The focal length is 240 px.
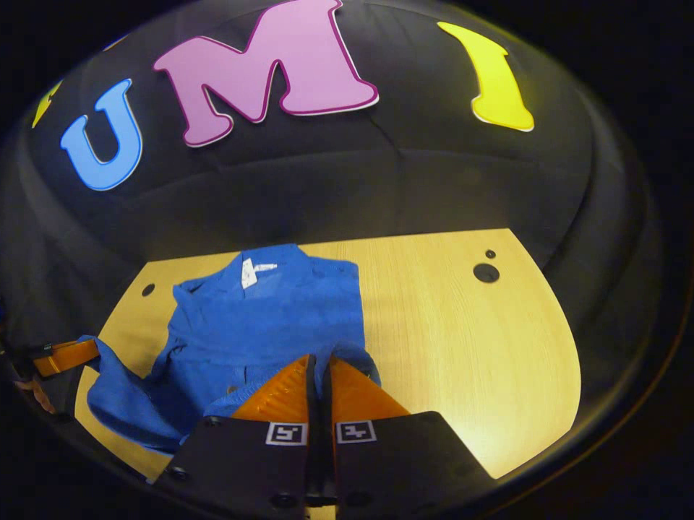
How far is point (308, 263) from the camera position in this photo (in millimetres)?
473

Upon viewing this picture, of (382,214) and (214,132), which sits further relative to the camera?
(382,214)

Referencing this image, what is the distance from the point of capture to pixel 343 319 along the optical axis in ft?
1.14

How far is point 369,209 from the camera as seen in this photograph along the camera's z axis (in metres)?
0.46

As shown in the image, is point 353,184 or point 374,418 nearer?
point 374,418

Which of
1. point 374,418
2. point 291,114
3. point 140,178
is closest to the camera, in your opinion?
point 374,418

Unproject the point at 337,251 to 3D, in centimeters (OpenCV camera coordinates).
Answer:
(-2.1, -2.1, 51.7)

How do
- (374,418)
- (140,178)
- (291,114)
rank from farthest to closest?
(140,178) > (291,114) > (374,418)

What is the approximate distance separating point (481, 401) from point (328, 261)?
39.7cm

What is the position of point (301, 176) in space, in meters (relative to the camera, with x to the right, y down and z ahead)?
(-0.079, -0.175, 0.396)

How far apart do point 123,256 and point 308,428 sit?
92.6 centimetres

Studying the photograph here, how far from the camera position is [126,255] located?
0.54 m

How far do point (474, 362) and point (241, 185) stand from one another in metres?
0.54

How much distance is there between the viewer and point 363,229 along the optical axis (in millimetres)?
507

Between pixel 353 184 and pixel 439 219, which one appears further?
pixel 439 219

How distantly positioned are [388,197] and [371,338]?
29.5cm

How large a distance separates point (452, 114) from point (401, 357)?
44.2cm

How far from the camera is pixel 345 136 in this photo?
333 mm

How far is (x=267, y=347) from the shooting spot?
319mm

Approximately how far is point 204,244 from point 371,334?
492mm

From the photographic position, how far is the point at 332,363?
0.403ft

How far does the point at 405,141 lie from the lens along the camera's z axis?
13.28 inches

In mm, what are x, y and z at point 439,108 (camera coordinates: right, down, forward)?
(162, -276, 276)
